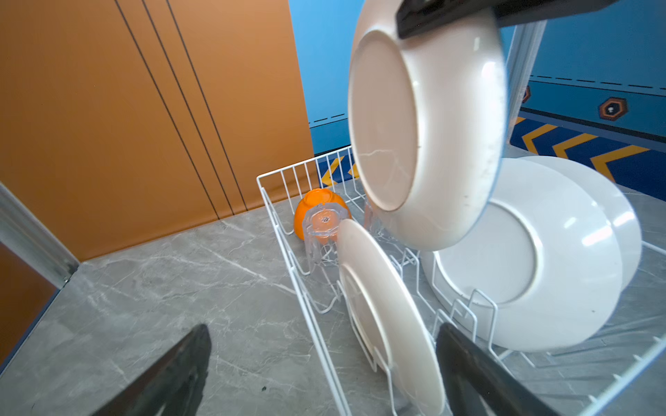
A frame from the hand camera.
[request] What distance is the surface at (302,124) from the camera at?
[reply] The depth is 55.5 cm.
[request] Give me the depth of the surface at (105,389).
[reply] Somewhere near 30.5 cm.
[request] what's the real distance the surface at (302,124) to the surface at (105,389)
[reply] Somewhere around 53.0 cm.
[request] distance camera the surface at (100,42)
[reply] 38.7 cm from the camera.
[request] Distance of the surface at (369,137) from the lens?
[reply] 22.4 cm.
